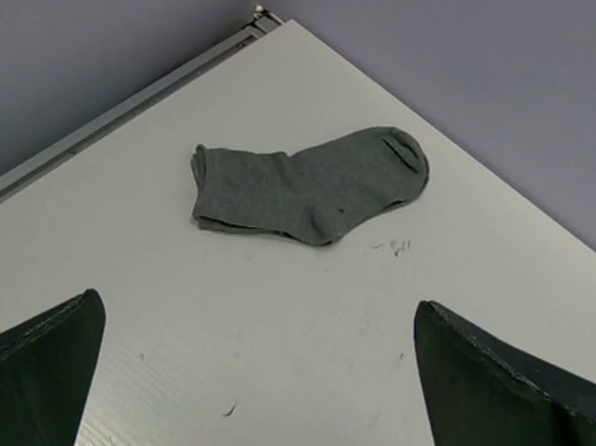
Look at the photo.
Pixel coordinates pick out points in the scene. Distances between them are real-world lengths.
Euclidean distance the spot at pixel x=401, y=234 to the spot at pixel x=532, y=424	418 mm
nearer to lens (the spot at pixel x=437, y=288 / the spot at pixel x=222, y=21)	the spot at pixel x=437, y=288
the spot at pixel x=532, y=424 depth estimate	81 mm
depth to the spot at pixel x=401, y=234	494 mm
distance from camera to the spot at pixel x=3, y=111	393 mm
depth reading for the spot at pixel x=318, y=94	561 mm
